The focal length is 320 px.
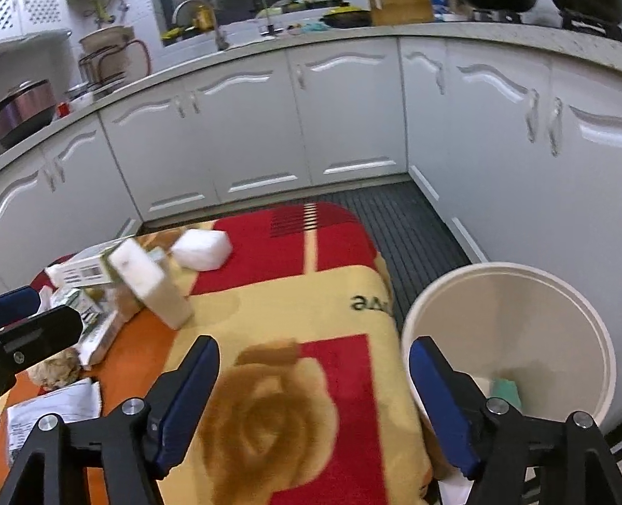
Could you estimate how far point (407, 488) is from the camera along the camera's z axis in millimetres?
153

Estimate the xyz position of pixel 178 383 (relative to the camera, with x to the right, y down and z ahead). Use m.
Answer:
(-0.040, 0.039, 0.084)

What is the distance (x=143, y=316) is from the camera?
30.7cm

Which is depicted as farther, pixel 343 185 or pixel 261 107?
pixel 343 185

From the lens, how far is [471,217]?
0.876m

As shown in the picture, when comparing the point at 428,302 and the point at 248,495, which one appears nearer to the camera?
the point at 248,495

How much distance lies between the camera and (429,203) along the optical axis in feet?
4.333

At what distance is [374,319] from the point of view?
0.264 metres

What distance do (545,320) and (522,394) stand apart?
0.151 meters

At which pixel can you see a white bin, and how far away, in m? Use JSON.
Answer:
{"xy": [508, 336], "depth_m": 0.411}

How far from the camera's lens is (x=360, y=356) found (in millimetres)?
237

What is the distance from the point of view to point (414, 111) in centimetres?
116.0

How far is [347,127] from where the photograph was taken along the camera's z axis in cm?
132.6

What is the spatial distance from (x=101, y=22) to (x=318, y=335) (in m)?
2.197

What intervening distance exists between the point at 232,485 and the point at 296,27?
1590mm

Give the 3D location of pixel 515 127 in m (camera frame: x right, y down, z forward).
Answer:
(0.434, -0.269, 0.542)

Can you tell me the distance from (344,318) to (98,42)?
1952mm

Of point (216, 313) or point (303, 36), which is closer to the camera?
point (216, 313)
